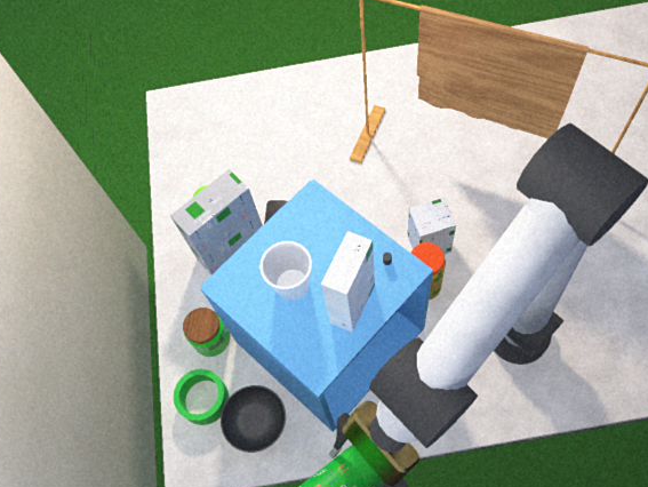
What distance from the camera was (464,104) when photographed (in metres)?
1.370

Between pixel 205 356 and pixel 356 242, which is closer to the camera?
pixel 356 242

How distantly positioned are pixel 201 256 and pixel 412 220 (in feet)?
1.404

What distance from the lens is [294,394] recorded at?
131.9 cm

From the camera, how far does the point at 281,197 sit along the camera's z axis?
60.63 inches

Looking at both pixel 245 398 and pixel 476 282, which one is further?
pixel 245 398

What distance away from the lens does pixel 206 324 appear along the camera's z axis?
1.321 metres

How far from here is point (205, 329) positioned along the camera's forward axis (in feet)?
4.318

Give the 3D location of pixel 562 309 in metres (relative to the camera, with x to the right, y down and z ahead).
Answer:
(0.482, 0.133, 1.372)

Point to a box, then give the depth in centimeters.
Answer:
[349, 281], 93.1 centimeters

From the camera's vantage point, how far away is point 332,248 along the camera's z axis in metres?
1.141

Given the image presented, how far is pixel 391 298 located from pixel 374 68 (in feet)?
2.563

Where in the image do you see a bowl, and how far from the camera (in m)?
[253,418], 1.328 m

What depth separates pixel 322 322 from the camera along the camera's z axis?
108.7 cm

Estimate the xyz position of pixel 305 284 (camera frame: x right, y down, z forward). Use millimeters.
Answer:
(-28, 63, 1059)

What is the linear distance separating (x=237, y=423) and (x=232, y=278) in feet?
1.146

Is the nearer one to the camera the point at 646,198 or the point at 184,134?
the point at 646,198

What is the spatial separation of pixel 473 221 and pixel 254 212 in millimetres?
474

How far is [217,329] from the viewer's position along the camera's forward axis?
131.7 centimetres
